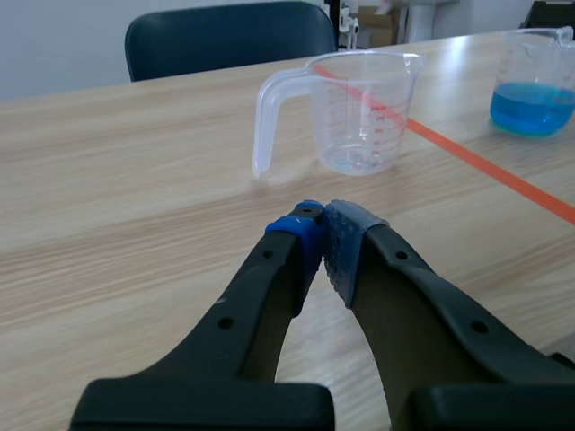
Prompt: Can you tell how much farther the camera is from the dark chair at (228, 38) than from pixel (255, 319)? Give it in m. Format: JSON
Response: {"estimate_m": 0.642}

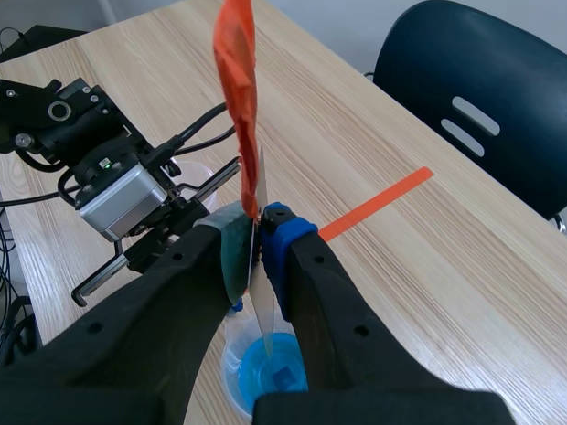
Prompt: Can you tell how much farther the camera is from pixel (508, 276) than from pixel (175, 258)? Give it in m. Format: JSON
Response: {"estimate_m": 0.341}

